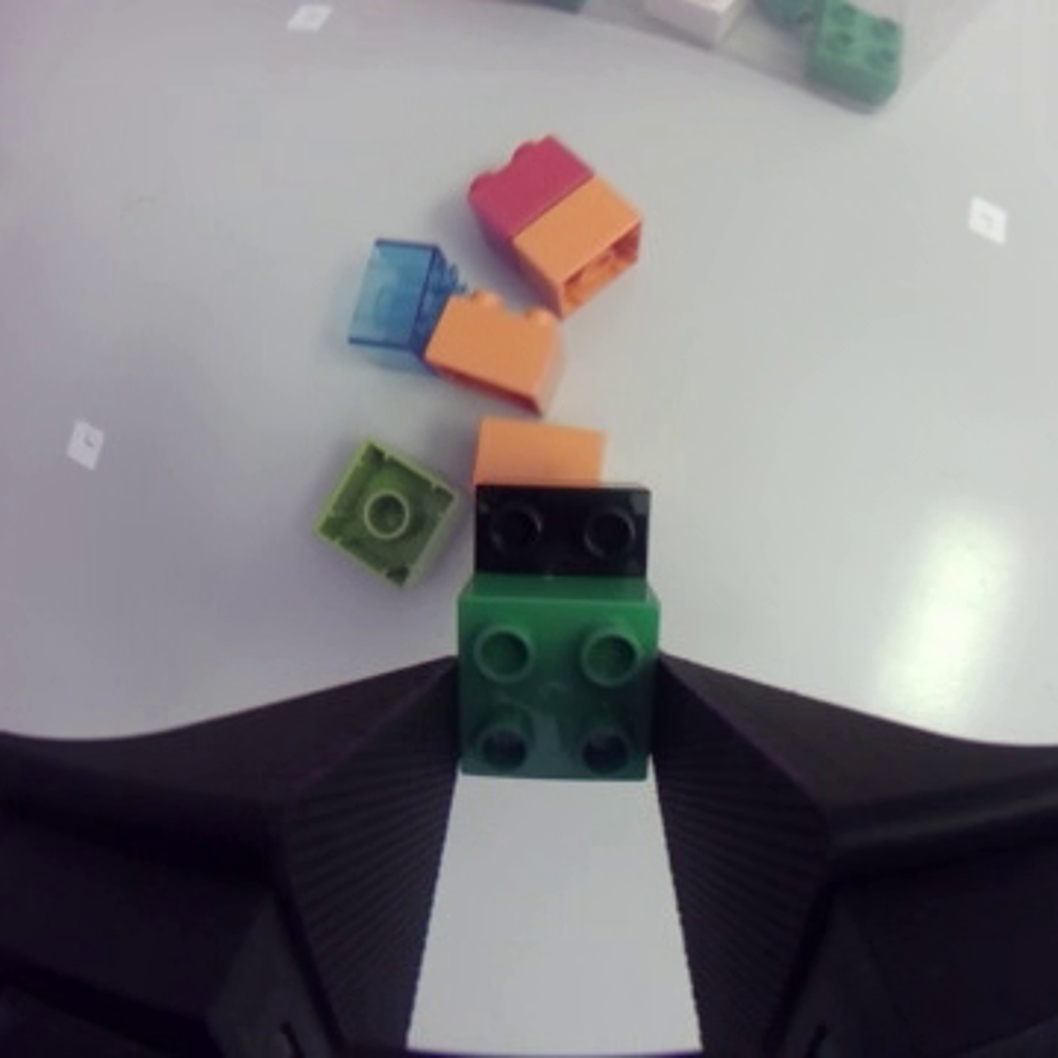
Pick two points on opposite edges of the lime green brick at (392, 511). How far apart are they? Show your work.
Actual size ≈ 3.2 cm
Edges: (359, 561), (421, 468)
Size in pixels = √((421 − 359)² + (561 − 468)²) = 112 px
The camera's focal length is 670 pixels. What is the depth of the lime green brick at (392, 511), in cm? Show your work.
Distance = focal length × actual size / size in pixels = 670 × 3.2 / 112 = 19.1 cm
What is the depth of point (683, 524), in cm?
19.3
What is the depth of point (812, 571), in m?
0.190
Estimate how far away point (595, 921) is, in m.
0.187
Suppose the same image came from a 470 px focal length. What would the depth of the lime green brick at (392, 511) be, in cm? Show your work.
Distance = focal length × actual size / size in pixels = 470 × 3.2 / 112 = 13.4 cm
